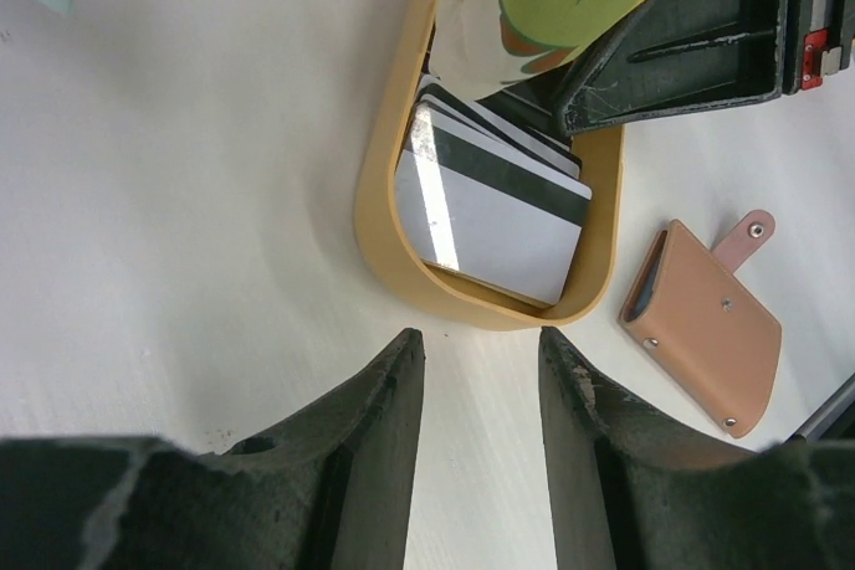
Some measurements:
[INFO] remaining gripper advance to the card holder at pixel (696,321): 0.08 meters
[INFO] forward gripper travel left to the tan oval shallow dish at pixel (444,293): 0.03 meters
[INFO] lateral correction for the tan oval shallow dish: left
[INFO] the card holder offset left or right of the jaws: right by 0.11 meters
